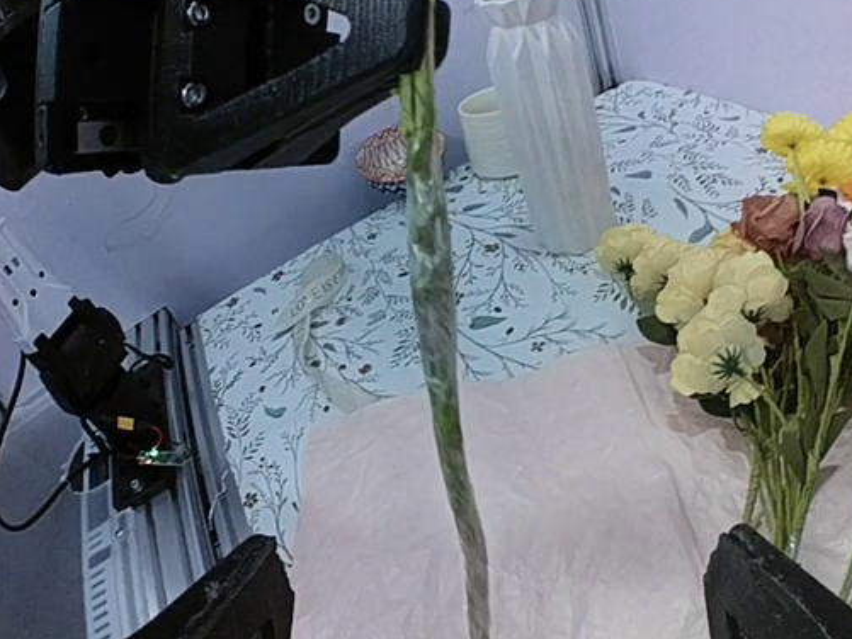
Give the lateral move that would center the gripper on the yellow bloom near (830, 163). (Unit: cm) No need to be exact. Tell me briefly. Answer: My estimate is 26 cm right.
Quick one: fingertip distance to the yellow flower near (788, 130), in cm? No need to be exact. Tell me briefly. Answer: 42 cm in a straight line.
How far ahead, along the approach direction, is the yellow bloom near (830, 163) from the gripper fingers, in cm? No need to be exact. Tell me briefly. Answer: The yellow bloom near (830, 163): 32 cm.
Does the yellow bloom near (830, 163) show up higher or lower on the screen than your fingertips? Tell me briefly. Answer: In the image, the yellow bloom near (830, 163) appears higher than the fingertips.
